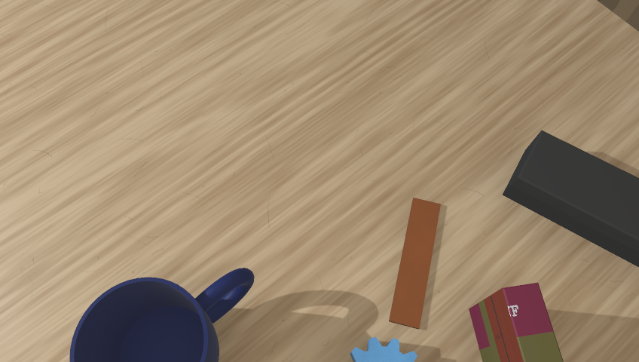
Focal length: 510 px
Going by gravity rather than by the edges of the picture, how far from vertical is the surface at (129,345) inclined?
90°.
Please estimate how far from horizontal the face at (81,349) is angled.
89°.
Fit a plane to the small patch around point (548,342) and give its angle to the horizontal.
0°.
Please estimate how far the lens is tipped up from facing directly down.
24°.
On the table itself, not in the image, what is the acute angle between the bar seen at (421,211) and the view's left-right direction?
76°.
